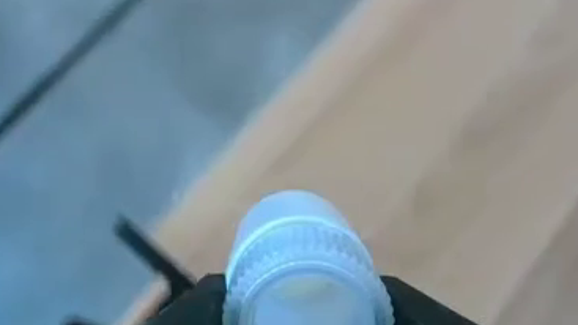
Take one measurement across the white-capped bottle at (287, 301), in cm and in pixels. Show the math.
True size ≈ 2.9 cm
Edge pixels: (226, 301), (389, 301)
Apparent size = 389 - 226 = 163 px
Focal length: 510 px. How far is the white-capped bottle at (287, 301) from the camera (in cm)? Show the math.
Depth = focal length * true size / apparent size = 510 * 2.9 / 163 = 9.1 cm
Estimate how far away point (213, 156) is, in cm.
156.9
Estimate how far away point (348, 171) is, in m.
0.325
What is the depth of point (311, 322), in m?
0.091
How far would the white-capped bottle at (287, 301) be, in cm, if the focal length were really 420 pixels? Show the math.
Depth = focal length * true size / apparent size = 420 * 2.9 / 163 = 7.5 cm
